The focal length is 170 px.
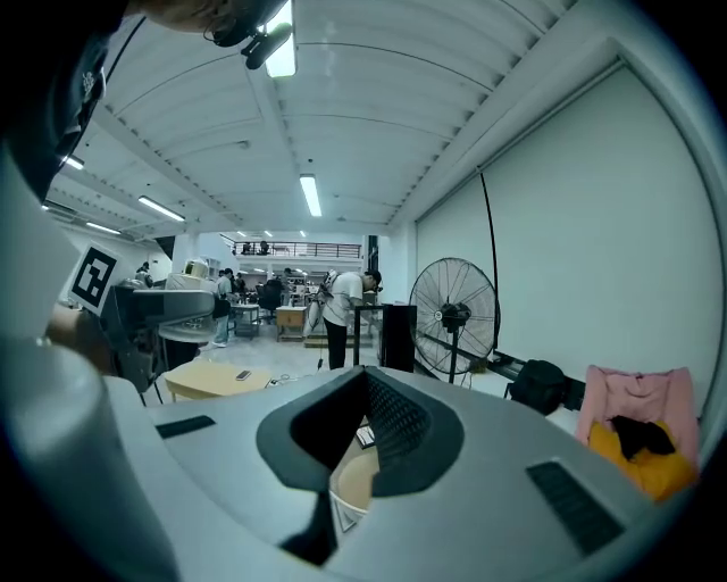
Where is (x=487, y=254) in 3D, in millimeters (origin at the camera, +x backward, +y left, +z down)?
(-1580, -1269, -329)

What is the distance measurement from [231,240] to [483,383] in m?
6.516

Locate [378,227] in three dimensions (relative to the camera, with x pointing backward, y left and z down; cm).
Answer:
(-434.1, -30.0, -149.8)

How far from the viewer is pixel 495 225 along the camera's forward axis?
4.738 ft

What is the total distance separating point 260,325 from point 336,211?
3.532m

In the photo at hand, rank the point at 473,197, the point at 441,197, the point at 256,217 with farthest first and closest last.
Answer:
1. the point at 256,217
2. the point at 441,197
3. the point at 473,197

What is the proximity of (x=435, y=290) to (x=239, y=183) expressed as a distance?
3416mm

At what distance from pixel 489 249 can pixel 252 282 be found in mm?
5417

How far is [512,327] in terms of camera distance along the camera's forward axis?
1256mm

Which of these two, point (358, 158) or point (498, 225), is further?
point (358, 158)

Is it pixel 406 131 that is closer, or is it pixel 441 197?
pixel 406 131

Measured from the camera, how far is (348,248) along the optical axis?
16.133ft

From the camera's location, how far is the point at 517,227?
47.09 inches

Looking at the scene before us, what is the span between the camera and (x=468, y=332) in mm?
1014

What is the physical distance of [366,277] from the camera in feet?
6.475

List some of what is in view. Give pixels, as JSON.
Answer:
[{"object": "round wooden table", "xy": [354, 479]}]

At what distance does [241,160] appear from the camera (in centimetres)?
177.9

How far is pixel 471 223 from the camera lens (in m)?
1.792
